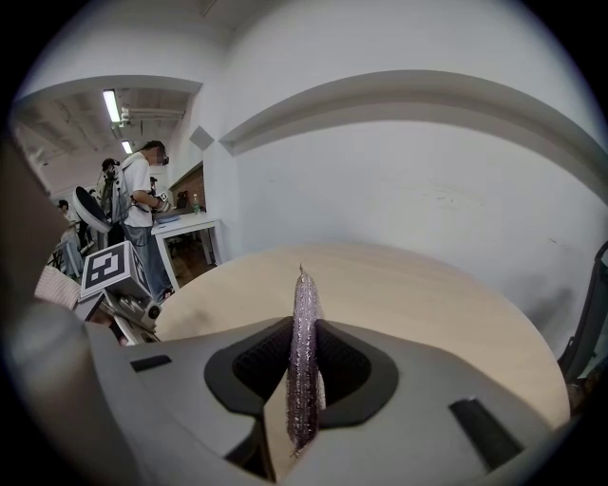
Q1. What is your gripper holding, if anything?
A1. A long, bumpy purplish object

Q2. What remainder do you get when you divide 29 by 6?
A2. Dividing 29 by 6 leaves a remainder of 5.

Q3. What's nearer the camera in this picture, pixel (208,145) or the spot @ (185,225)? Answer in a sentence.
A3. The spot @ (185,225) sits closer.

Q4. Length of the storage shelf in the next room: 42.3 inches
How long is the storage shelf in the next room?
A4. 42.3 inches

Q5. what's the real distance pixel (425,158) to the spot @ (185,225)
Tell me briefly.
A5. Straight line: 1.59 meters.

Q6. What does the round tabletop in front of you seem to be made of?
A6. Wood or wood laminate

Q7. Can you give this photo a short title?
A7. Gripper at a Round Table

